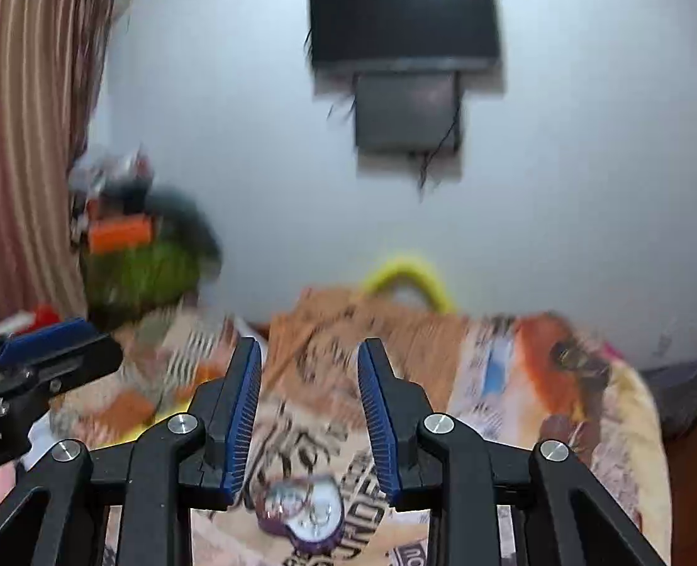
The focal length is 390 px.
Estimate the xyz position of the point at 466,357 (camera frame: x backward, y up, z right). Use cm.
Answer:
(-82.6, -16.6, 26.3)

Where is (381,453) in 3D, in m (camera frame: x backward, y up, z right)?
(-0.085, -0.040, 0.008)

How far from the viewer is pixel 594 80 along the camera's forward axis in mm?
1093

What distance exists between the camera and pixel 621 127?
1113 mm

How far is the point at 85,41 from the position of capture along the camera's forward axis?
4.753 feet

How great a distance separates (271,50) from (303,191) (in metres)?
0.650

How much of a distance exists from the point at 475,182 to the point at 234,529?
1349mm

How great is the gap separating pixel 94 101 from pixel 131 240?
41.01 inches

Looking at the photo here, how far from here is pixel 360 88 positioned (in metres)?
1.326

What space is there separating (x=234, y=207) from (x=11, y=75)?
133.6cm

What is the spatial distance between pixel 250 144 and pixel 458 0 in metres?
1.081

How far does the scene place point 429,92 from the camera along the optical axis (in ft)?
4.120

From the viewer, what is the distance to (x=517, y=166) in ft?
4.290

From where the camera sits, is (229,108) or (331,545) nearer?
(331,545)

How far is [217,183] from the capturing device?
1.729 meters

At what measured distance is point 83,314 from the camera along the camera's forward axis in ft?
5.175

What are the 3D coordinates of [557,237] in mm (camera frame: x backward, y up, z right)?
(-1338, 159, 808)

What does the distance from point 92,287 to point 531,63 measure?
2.139 metres

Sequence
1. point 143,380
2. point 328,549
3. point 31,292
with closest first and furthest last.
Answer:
1. point 328,549
2. point 143,380
3. point 31,292

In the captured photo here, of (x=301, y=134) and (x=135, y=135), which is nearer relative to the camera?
(x=301, y=134)

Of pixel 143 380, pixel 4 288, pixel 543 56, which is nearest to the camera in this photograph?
pixel 143 380

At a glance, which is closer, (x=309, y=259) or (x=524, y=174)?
(x=524, y=174)

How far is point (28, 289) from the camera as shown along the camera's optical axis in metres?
1.372
